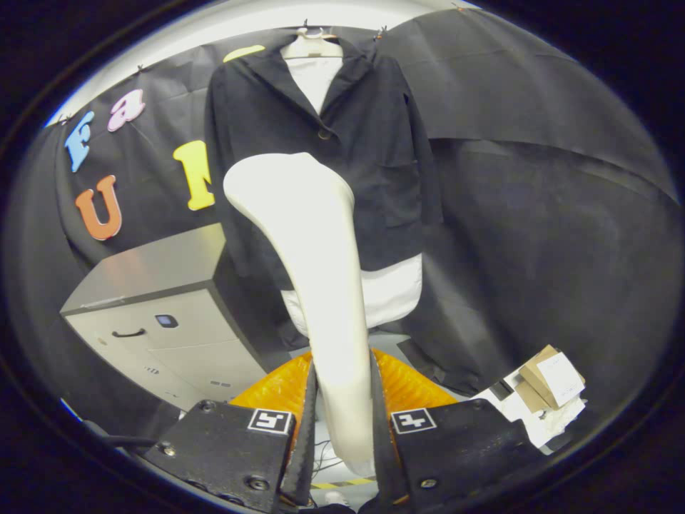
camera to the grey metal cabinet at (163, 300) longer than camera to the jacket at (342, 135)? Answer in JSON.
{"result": false}
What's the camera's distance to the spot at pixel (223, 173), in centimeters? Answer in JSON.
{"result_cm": 35.0}
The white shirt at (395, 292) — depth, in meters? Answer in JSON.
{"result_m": 0.509}
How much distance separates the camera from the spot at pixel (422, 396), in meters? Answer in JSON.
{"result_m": 0.080}
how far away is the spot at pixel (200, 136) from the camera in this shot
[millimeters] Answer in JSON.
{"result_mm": 601}
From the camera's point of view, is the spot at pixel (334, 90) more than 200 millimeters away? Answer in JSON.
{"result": true}
